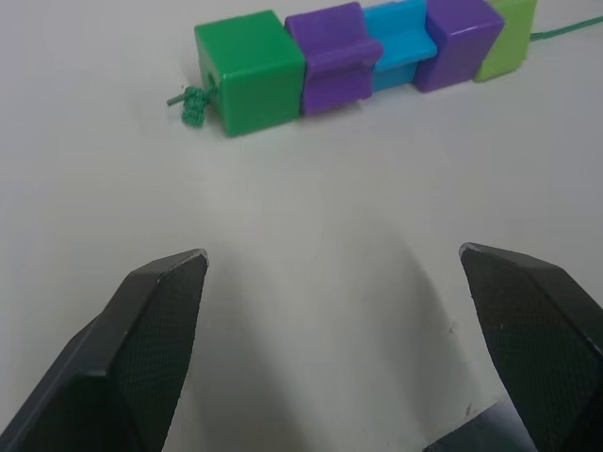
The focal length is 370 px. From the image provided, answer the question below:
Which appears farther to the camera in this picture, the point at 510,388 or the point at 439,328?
the point at 439,328

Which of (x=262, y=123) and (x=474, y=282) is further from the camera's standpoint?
(x=262, y=123)

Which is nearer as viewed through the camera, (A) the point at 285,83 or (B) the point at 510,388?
(B) the point at 510,388

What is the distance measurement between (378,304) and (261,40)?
100 millimetres

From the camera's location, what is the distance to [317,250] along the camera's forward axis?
0.125m

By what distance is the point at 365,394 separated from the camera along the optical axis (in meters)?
0.105

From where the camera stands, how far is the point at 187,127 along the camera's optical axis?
149mm

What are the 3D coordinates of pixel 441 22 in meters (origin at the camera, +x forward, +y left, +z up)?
(0.145, -0.055, 0.080)

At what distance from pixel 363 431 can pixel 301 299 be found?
40 mm

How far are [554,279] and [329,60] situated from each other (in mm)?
99

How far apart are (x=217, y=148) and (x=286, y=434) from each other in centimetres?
10.2

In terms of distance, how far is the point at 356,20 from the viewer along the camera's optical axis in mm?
135

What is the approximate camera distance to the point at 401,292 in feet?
0.390

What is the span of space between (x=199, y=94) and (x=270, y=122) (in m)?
0.029

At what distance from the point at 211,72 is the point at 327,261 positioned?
7.8 cm

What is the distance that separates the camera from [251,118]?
14.0 centimetres

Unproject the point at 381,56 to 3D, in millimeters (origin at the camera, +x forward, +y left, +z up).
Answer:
(136, -29, 62)

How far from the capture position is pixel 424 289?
120mm

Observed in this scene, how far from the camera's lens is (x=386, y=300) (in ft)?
0.385

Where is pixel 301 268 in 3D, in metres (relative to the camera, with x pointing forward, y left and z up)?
(0.122, 0.000, -0.014)

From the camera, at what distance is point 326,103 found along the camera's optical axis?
145 mm
